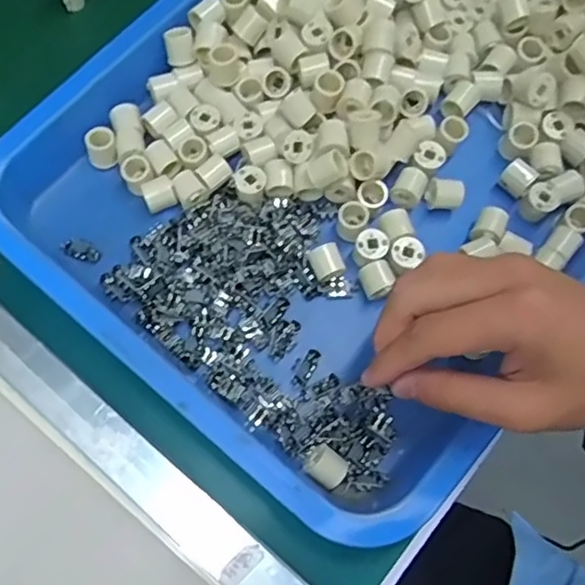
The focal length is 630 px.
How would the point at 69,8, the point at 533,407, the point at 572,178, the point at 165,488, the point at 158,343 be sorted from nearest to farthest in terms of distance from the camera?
the point at 533,407 → the point at 165,488 → the point at 158,343 → the point at 572,178 → the point at 69,8

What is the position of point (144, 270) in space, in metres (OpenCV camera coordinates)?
(-0.095, -0.013, 0.397)

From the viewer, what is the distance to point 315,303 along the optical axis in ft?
1.319

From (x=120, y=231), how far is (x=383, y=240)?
169 mm

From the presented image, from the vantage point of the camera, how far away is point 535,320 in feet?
0.907

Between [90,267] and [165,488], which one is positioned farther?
[90,267]

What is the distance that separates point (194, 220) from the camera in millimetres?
411

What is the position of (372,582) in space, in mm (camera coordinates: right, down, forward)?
(45, 167, 351)

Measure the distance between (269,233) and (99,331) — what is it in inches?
4.85

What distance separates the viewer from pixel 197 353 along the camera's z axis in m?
0.382

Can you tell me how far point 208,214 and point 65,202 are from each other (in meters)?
0.097

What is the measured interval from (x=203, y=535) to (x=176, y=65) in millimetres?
312

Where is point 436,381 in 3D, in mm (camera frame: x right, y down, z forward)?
(69, 45, 310)

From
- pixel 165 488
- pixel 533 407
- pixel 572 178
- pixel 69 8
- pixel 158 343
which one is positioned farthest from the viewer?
pixel 69 8

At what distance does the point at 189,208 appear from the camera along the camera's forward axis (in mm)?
412

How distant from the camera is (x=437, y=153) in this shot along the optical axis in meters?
0.431

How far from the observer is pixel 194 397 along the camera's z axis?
13.58 inches

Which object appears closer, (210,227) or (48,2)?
(210,227)

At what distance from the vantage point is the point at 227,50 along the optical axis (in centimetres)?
42.8

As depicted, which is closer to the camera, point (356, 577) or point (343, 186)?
point (356, 577)

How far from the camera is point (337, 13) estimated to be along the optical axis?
1.443 ft

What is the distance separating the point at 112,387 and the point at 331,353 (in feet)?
0.458

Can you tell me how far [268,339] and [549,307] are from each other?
0.168 metres
